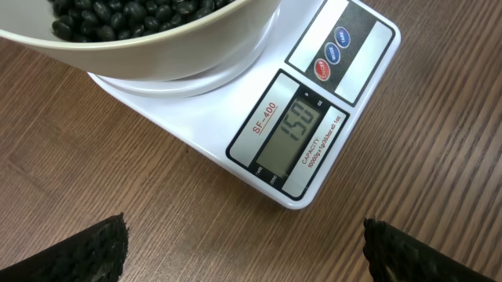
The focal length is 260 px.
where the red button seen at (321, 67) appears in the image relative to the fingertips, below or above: Above.
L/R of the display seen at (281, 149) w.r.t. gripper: Right.
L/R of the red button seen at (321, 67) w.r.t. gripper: Right.
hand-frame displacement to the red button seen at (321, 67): Right: 4.8 cm, then up: 4.2 cm, then forward: 10.5 cm.
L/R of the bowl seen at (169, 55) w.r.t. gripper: Left.
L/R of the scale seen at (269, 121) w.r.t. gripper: Right.
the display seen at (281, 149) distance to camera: 16.0 cm.
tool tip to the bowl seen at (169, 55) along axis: 2.9 cm.
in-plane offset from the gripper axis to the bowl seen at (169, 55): Left: 3.0 cm, then up: 5.9 cm.
